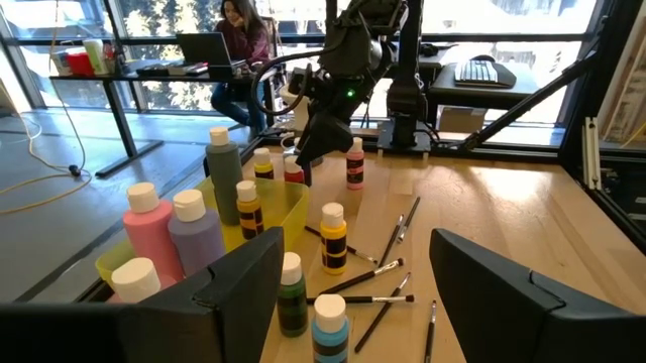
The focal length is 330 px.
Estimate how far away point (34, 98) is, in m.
3.865
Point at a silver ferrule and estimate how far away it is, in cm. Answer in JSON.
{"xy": [394, 265], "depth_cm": 45.8}
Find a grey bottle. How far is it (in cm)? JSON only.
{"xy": [223, 154], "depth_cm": 49.3}
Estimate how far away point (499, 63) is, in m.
1.365
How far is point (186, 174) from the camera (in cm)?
256.0
